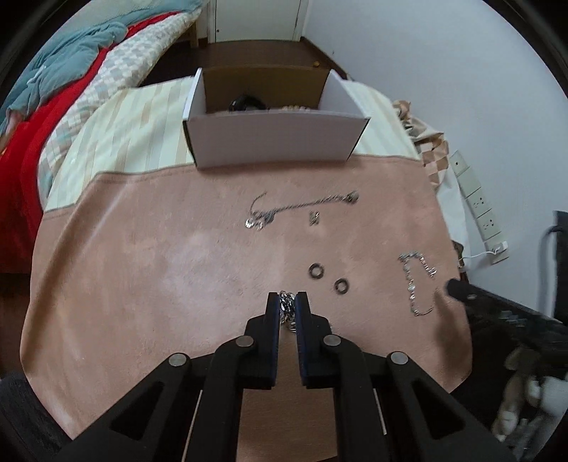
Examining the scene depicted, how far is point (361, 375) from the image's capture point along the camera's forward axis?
0.05 meters

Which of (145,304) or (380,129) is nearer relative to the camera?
(145,304)

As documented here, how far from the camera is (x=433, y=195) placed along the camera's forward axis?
25.8 centimetres

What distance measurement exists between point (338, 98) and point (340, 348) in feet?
0.92

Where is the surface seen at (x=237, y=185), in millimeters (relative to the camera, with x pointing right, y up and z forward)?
(-49, 56, 213)

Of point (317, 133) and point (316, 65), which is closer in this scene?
point (317, 133)

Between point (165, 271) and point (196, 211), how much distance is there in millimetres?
63

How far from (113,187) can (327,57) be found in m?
1.85

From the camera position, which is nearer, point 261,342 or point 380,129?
point 261,342

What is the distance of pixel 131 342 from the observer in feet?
0.46

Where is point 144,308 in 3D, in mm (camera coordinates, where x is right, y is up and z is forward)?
(-122, -58, 154)

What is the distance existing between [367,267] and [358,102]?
0.18m

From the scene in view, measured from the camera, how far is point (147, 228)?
18.1 cm

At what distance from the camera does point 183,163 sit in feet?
0.71

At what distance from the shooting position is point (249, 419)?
133mm

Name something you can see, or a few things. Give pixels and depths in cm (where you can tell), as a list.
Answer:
- thin chain [302,206]
- pink cloth [160,267]: 17.0 cm
- silver bracelet [411,288]
- open white box [277,142]: 20.3 cm
- small clasp [314,219]: 20.9 cm
- thick silver chain [288,313]

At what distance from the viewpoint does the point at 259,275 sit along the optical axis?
0.18 meters

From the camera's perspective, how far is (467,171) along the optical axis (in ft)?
1.87
